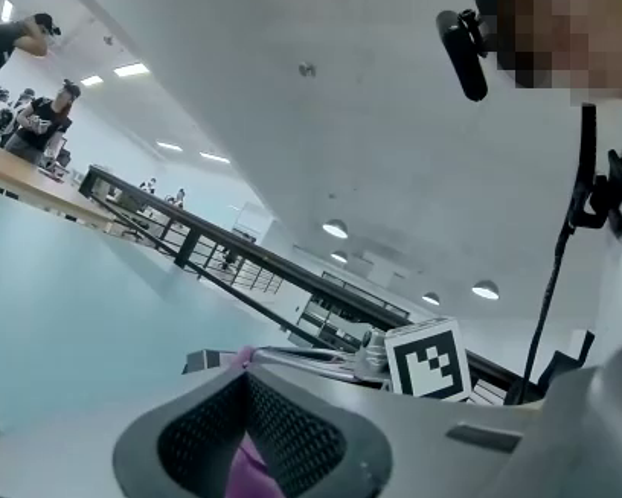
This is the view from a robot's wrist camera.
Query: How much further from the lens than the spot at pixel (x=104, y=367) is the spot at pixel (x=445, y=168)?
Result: Around 321.5 centimeters
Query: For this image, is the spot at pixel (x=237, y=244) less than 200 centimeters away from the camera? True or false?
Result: True
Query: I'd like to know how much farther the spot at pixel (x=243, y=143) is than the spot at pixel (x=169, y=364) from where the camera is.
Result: Around 325.3 centimeters
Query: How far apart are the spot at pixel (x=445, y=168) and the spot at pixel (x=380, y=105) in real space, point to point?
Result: Around 143.1 centimeters
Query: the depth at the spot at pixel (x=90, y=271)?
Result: Around 35.8 centimeters
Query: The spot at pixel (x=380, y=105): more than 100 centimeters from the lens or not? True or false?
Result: True
